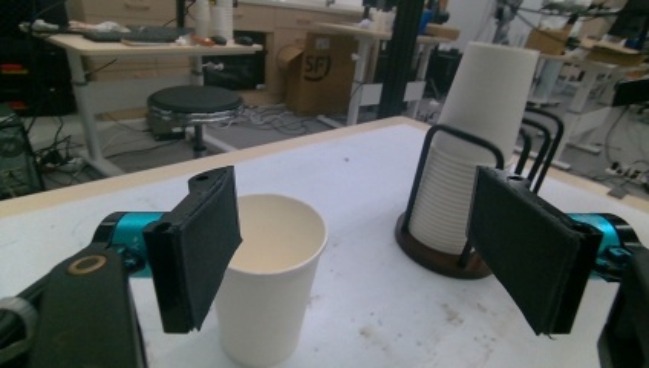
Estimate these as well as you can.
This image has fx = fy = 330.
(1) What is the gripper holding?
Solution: The gripper's jaws are open and don't appear to be holding anything.
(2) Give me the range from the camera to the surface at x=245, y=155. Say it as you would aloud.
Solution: Forty-nine centimetres
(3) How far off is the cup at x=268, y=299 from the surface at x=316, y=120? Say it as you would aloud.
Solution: Two hundred sixty-one centimetres
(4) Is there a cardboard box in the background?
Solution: Yes, a brown cardboard box is on the floor in the background.
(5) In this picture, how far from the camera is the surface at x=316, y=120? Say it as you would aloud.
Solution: Two hundred seventy-two centimetres
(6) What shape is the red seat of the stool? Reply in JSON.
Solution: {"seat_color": "black", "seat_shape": "round", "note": "The stool's seat is black, not red."}
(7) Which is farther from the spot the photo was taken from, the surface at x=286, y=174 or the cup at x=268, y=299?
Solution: The surface at x=286, y=174
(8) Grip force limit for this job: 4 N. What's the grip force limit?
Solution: The grip force limit is 4 N.
